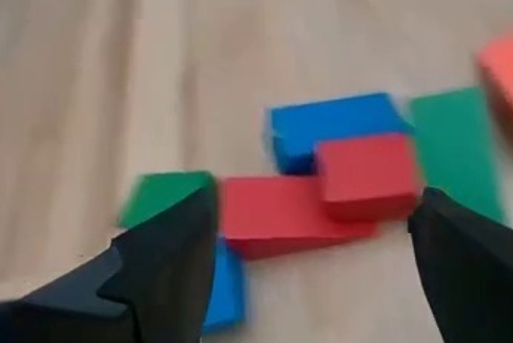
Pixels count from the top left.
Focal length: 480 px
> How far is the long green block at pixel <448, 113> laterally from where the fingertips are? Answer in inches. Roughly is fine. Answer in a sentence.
The arm's lateral step to align the jaws with the long green block at pixel <448, 113> is 2 in to the right.
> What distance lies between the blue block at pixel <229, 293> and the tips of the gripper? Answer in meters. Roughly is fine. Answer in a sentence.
The straight-line distance between the gripper tips and the blue block at pixel <229, 293> is 0.10 m.
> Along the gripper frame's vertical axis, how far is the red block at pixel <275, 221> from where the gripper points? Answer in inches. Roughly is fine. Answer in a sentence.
The up/down offset of the red block at pixel <275, 221> from the tool axis, in the gripper's own frame, is 2 in down.
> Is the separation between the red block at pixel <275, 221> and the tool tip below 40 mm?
No.
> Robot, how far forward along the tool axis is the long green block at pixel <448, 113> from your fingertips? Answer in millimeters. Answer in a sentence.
The along-axis distance from the fingertips to the long green block at pixel <448, 113> works out to 85 mm.
